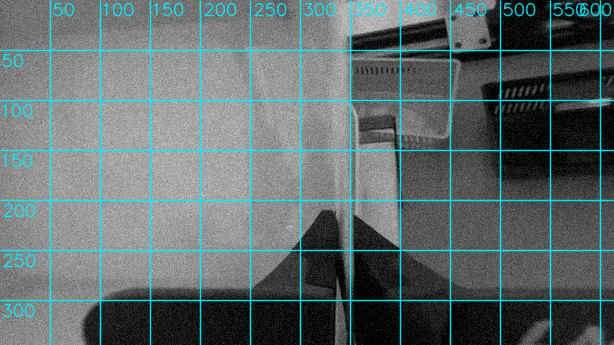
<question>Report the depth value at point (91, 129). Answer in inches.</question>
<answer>Somewhere near 7.6 in.</answer>
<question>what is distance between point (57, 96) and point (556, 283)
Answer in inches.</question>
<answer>Just about 17.5 in.</answer>
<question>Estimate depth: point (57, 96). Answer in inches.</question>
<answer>Looks like 7.5 in.</answer>
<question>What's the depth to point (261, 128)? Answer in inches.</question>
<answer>About 7.1 in.</answer>
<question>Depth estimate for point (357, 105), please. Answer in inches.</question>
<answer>18.1 in from the camera.</answer>
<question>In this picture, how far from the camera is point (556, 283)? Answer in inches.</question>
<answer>About 11.9 in from the camera.</answer>
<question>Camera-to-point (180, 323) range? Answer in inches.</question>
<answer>1.4 in.</answer>
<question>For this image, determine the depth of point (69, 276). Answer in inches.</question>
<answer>Close to 7.6 in.</answer>
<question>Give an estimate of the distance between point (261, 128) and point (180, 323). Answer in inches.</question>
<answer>The distance is about 6.0 in.</answer>
